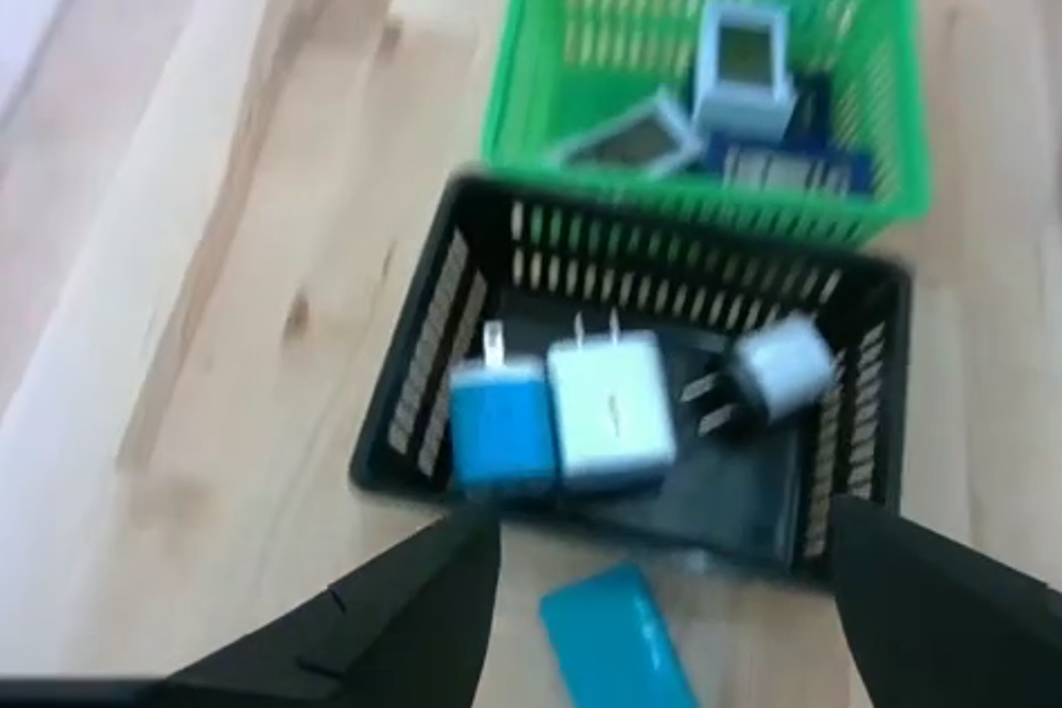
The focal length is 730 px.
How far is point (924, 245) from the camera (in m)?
0.302
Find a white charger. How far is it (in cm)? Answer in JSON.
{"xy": [603, 370], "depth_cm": 24.2}
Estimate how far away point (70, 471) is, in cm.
25.1
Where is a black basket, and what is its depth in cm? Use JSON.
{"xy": [538, 258], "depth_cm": 26.5}
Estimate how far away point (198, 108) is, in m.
0.307
